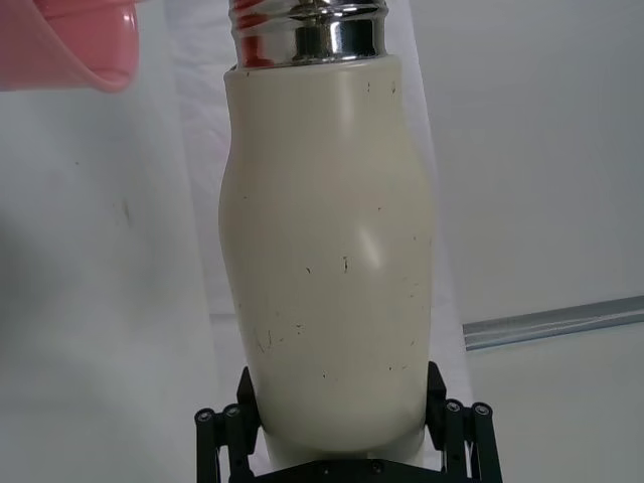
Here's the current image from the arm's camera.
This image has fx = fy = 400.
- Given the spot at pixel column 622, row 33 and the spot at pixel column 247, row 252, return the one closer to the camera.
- the spot at pixel column 247, row 252
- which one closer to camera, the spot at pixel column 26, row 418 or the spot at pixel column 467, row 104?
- the spot at pixel column 26, row 418
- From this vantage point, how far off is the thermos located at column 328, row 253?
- 11.0 cm
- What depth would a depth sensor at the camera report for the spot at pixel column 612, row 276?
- 71.5 cm
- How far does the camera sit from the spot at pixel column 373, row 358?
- 12.8 cm
